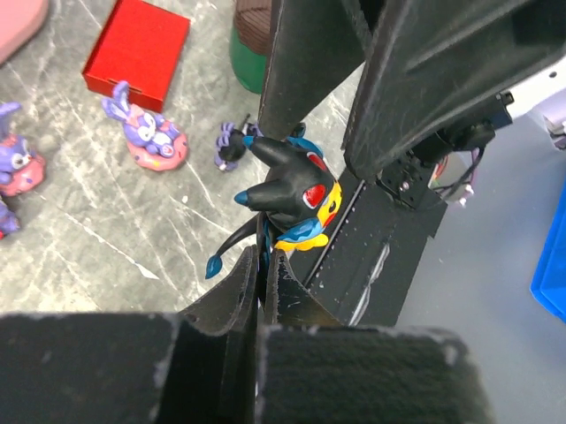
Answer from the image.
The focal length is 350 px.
Is the spot at x=97, y=232 at a shallower depth than the spot at x=370, y=167?
Answer: no
Which is nearer to the camera, would you say: the spot at x=34, y=232 or the spot at x=556, y=223?
Answer: the spot at x=34, y=232
camera distance: the spot at x=442, y=294 less than the spot at x=37, y=41?
Answer: no
Where along the depth axis is the spot at x=463, y=128, counting from the camera? A rough figure will do. Write numbers in words.
Answer: forty centimetres
What is the true 3D distance from the spot at x=556, y=223 to the spot at x=463, y=128? A rough figure will do. Write numbers in words.
Answer: thirty-one centimetres
